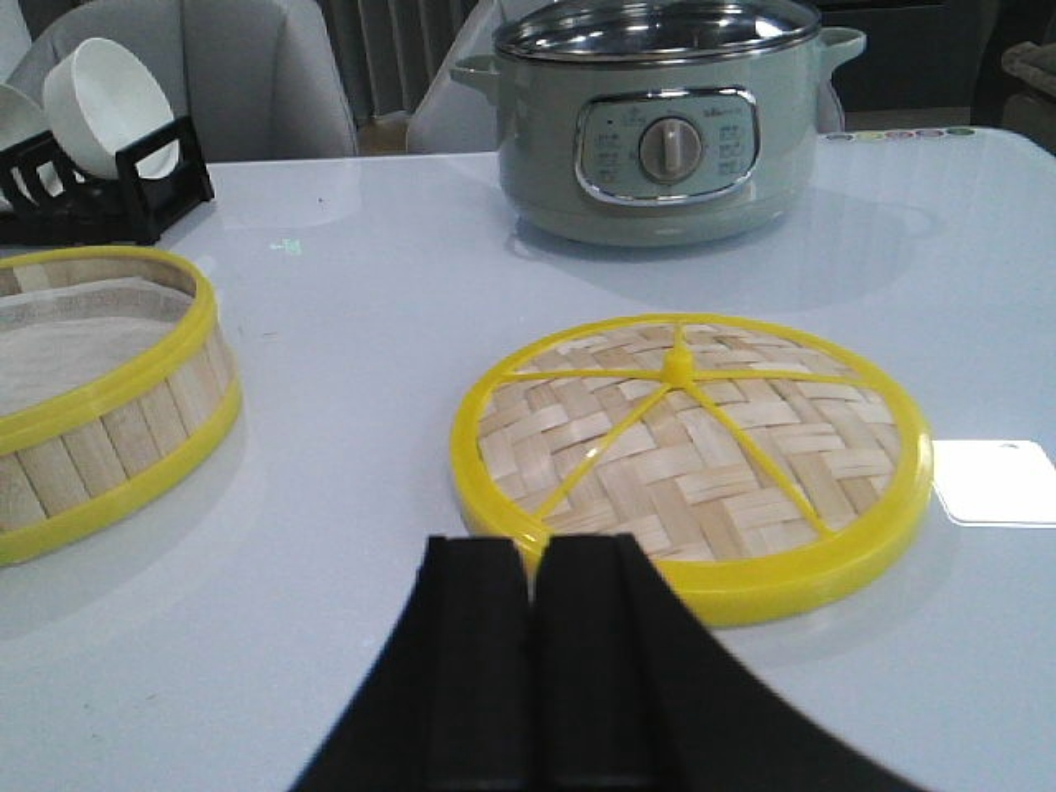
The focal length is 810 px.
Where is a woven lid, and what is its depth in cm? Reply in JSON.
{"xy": [761, 457], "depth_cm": 33.7}
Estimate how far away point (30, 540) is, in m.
0.358
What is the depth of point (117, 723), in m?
0.288
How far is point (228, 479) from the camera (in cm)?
40.4
